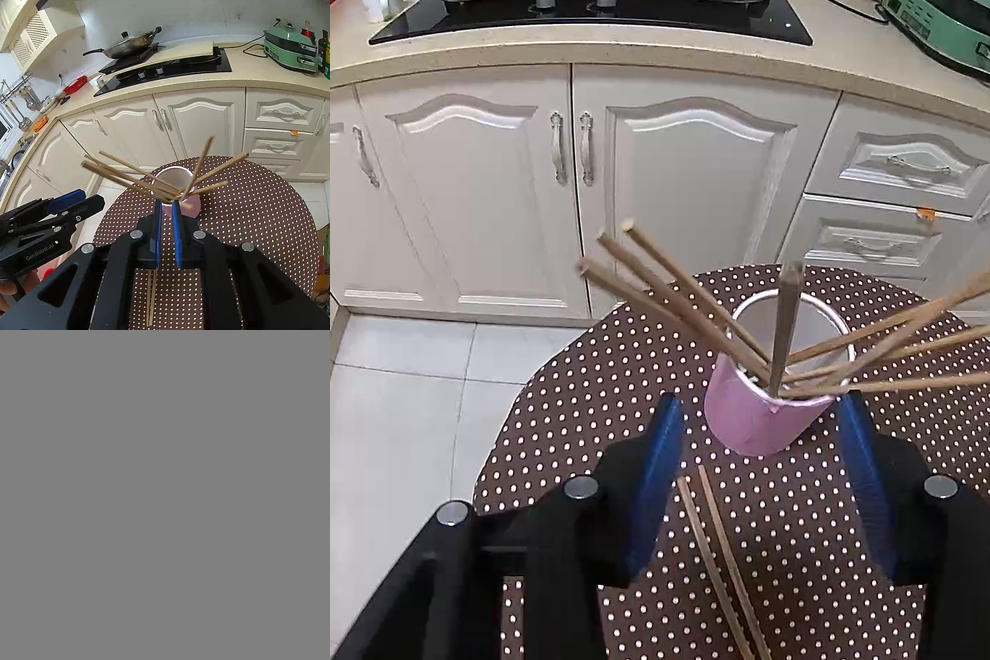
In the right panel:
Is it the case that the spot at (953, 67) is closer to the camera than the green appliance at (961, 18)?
No
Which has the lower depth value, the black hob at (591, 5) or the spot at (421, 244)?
The black hob at (591, 5)
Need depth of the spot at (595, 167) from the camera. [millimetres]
699 millimetres
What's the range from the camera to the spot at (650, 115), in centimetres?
61.0 centimetres
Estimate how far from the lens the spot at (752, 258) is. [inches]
35.2 inches
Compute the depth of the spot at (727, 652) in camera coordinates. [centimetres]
24.4 centimetres
